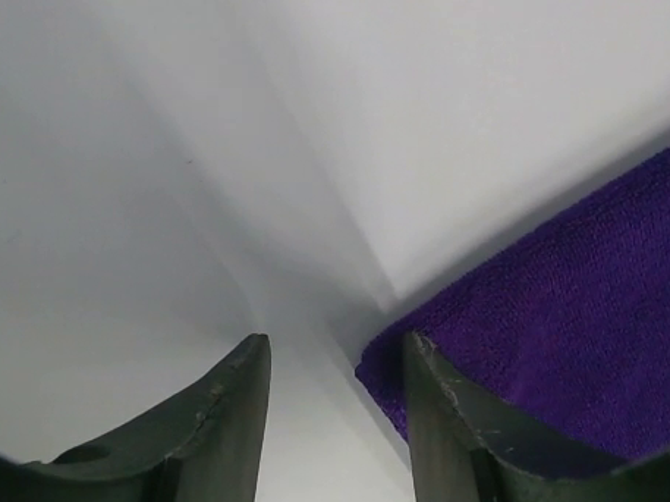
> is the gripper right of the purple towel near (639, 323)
nope
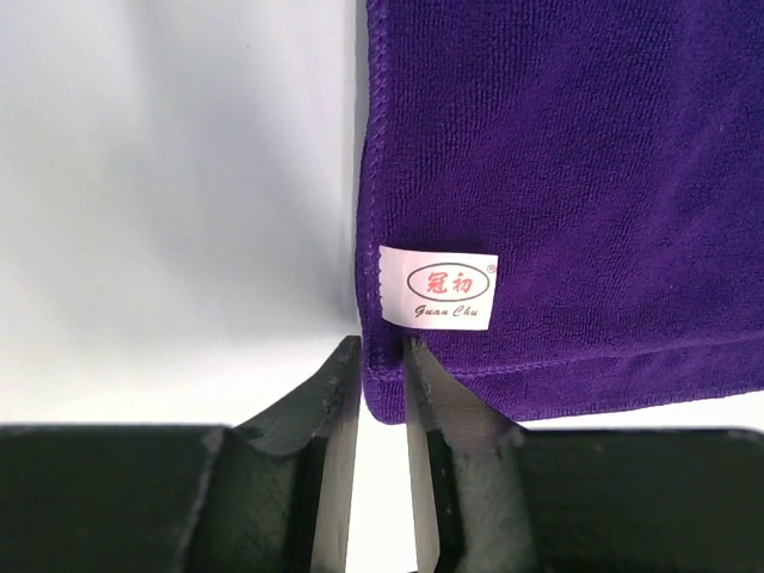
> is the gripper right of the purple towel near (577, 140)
nope
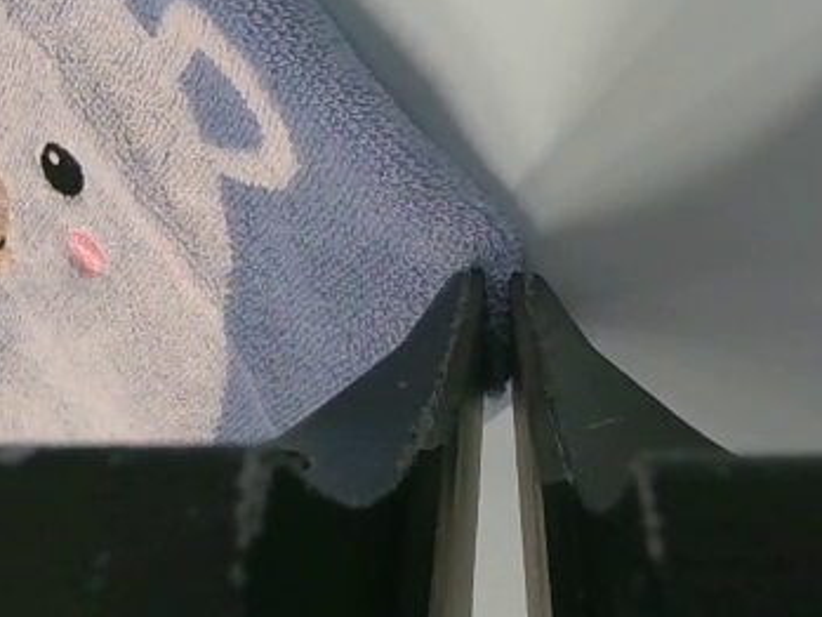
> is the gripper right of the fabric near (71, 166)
yep
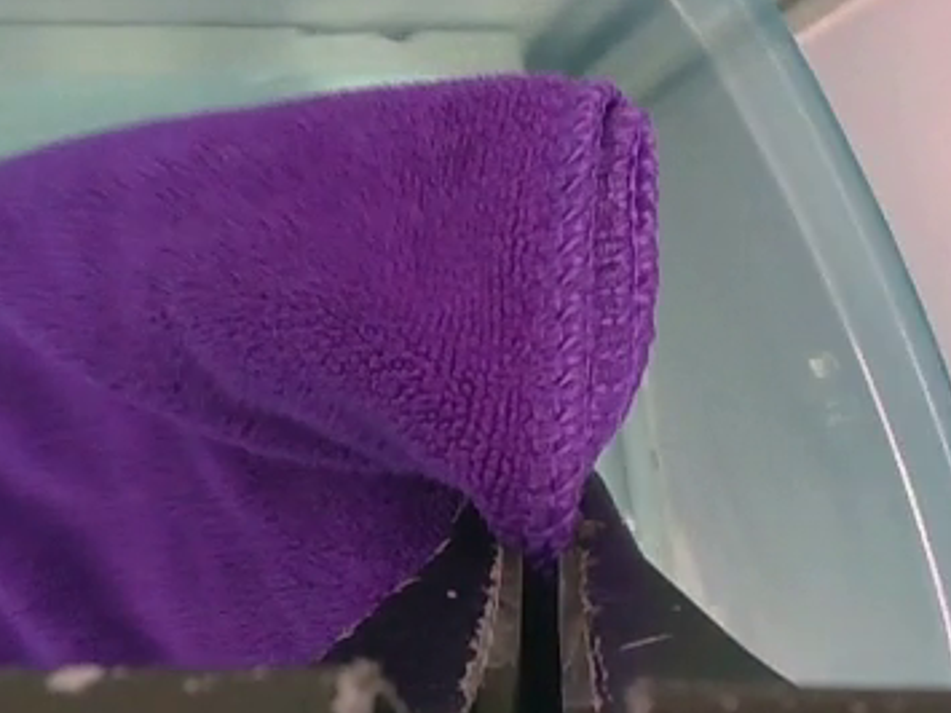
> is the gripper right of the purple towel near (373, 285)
yep
